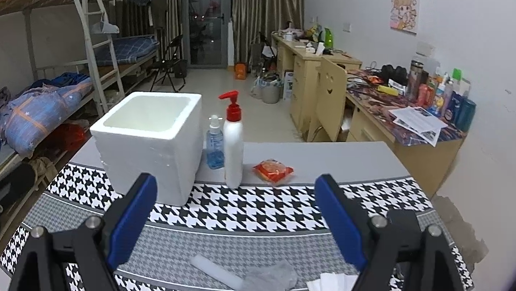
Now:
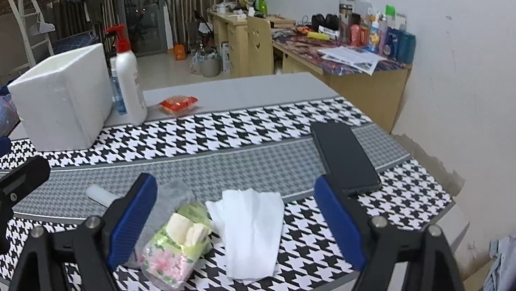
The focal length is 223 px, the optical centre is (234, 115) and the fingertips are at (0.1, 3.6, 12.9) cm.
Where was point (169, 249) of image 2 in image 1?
out of view
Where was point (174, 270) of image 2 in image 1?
out of view
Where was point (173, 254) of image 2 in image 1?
out of view
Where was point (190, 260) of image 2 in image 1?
out of view
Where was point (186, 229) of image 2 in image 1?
out of view
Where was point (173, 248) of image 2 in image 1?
out of view
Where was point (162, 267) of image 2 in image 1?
out of view
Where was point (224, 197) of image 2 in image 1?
[321, 279]
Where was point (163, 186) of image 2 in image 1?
[273, 267]
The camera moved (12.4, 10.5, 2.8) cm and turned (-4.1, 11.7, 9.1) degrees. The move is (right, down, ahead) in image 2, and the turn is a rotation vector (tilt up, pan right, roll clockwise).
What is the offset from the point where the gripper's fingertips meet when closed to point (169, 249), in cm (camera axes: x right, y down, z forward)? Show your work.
Same point in image 1: out of view, so can't triangulate
Depth ~ 17.7 cm
Right of the camera ~ -6.2 cm
Down from the camera ~ 12.7 cm
From the fingertips = (right, down, depth) - fingertips = (-6.2, 12.7, 17.7) - (0.1, 3.6, 12.9) = (-6.3, 9.1, 4.8) cm
Is that point where the fingertips would close? no
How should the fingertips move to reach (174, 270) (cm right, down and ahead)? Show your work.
Same point in image 1: out of view, so can't triangulate
Depth ~ 16.1 cm
Right of the camera ~ -5.5 cm
Down from the camera ~ 14.1 cm
From the fingertips = (right, down, depth) - fingertips = (-5.5, 14.1, 16.1) - (0.1, 3.6, 12.9) = (-5.6, 10.5, 3.2) cm
Is that point where the fingertips would close? no
